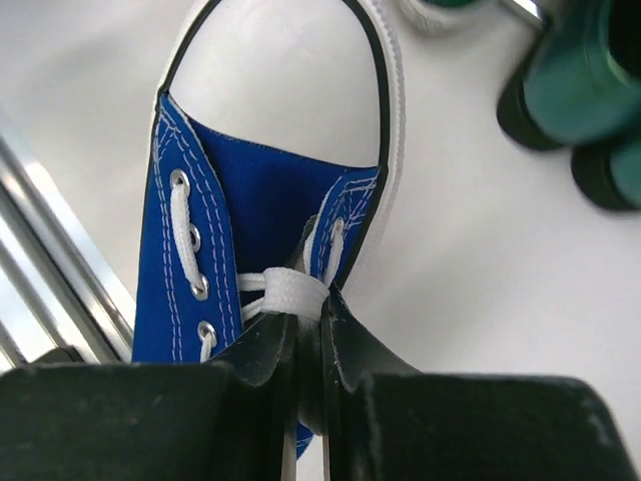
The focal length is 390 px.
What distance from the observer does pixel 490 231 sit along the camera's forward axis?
309 mm

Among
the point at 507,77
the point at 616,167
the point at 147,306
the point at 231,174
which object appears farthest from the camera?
the point at 507,77

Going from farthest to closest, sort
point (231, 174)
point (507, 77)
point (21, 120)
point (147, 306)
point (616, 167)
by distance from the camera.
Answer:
point (507, 77)
point (21, 120)
point (616, 167)
point (147, 306)
point (231, 174)

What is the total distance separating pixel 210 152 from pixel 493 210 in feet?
0.832

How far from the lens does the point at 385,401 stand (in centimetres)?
3.3

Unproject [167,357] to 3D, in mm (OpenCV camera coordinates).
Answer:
(-58, 43, 149)

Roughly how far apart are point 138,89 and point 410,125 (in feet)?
0.699

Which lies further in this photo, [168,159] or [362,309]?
[362,309]

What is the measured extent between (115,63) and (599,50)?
12.92 inches

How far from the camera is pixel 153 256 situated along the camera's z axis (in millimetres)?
142

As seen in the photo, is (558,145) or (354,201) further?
(558,145)

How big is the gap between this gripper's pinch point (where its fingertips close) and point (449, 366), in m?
0.192

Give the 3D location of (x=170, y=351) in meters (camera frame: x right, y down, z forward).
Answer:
(-0.056, 0.040, 0.147)

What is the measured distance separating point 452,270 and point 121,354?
252 millimetres

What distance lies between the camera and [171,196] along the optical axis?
0.129 metres

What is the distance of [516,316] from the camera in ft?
0.997

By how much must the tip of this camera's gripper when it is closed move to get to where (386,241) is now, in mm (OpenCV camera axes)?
(54, -22, 153)

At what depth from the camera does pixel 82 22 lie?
30.1 centimetres

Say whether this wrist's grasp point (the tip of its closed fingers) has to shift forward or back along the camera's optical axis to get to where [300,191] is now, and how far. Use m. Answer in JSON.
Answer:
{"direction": "back", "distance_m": 0.019}

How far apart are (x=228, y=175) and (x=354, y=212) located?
0.044m

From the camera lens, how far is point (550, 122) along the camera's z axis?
26.1 centimetres

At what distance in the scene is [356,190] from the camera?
0.134 meters

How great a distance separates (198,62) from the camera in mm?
138

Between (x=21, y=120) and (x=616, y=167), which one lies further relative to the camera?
(x=21, y=120)

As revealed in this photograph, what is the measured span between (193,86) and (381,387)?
13.3cm

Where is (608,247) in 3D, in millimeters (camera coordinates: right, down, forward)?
(235, 3, 316)

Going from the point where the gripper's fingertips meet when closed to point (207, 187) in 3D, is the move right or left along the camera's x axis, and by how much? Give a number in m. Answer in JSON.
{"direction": "left", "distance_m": 0.032}
